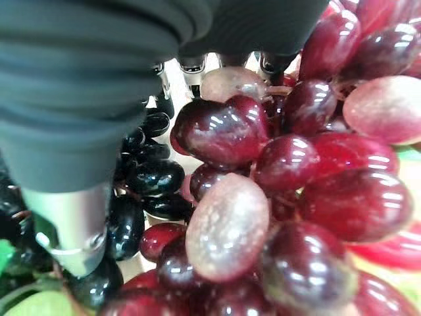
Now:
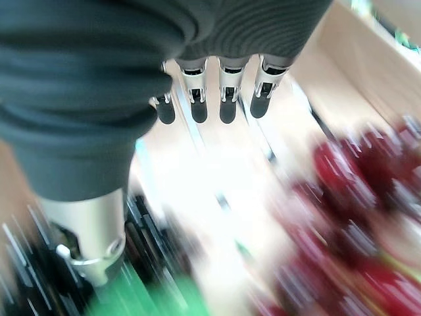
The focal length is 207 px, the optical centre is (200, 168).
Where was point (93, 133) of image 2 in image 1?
on the gripper
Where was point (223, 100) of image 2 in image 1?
moved
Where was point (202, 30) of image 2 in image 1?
on the gripper
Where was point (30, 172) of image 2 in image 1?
on the gripper
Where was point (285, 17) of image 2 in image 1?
on the gripper
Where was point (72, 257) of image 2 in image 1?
on the gripper
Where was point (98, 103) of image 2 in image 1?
on the gripper
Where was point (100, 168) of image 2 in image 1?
on the gripper
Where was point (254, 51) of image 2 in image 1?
on the gripper
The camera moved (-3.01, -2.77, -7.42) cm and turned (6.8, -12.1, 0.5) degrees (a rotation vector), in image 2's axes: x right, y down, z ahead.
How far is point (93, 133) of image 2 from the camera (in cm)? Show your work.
Same point in image 1: it moves with the camera, so can't triangulate
Depth ≈ 6.1 cm
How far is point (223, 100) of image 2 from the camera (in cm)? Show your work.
Same point in image 1: it moved, so can't triangulate
Depth ≈ 16.9 cm
